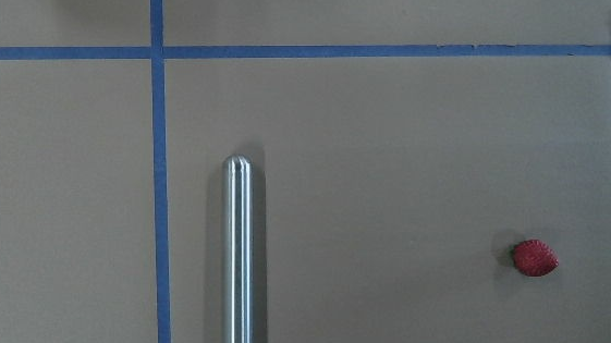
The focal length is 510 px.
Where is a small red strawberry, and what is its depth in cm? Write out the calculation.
Pixel: (535, 258)
Opposite edges: (520, 271), (547, 245)
Size in the image = √((547 - 520)² + (271 - 245)²) = 37 px
Real size ≈ 3.0 cm
Depth = focal length · real size / size in the image = 510 · 3.0 / 37 = 41.4 cm
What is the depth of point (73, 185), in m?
0.393
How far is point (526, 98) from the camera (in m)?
0.435
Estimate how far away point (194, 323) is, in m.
0.400
